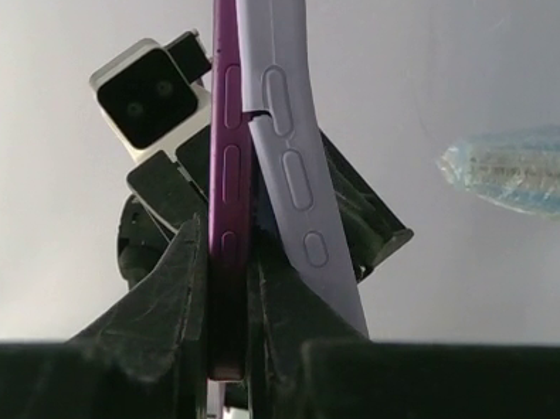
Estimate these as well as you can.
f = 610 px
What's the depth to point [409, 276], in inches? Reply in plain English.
The distance from the camera to point [409, 276] is 29.9 inches.

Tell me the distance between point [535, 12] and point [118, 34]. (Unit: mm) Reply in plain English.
The segment joining point [535, 12] and point [118, 34] has a length of 444 millimetres.

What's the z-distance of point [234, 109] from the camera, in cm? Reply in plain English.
From the viewpoint of this photo, point [234, 109] is 10.9 centimetres away.

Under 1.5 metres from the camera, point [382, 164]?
Yes.

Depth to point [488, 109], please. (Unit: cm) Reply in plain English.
From where the picture was taken, point [488, 109] is about 67.0 centimetres away.

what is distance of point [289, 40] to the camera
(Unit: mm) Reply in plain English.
Relative to the camera, point [289, 40] sits at a depth of 102 millimetres.

